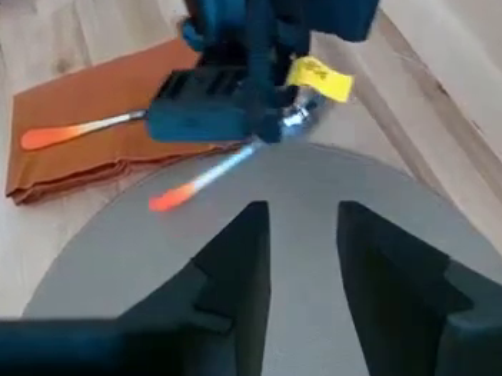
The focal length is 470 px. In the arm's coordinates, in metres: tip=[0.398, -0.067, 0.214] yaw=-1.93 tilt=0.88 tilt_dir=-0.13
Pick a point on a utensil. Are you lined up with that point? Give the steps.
Utensil: pixel (42, 136)
Where the gripper would land if it went straight down: (369, 332)
Gap right in the picture ~ -0.266 m
Gap up in the picture ~ 0.166 m
Picture right, in the arm's axes = (cos(yaw), sin(yaw)) = (cos(-1.93), sin(-1.93)) = (-0.352, -0.936)
Picture up, in the arm's axes = (-sin(yaw), cos(yaw)) = (0.936, -0.352)
Move = gap right * picture right + gap up * picture up = -0.266 * (-0.352, -0.936) + 0.166 * (0.936, -0.352) = (0.249, 0.191) m
Goal = tip + move = (0.398, -0.067) + (0.249, 0.191) = (0.647, 0.124) m
Distance to move = sqrt(0.249**2 + 0.191**2) = 0.314 m
Lined up (within 0.02 m)? 0.314 >= 0.02, so no
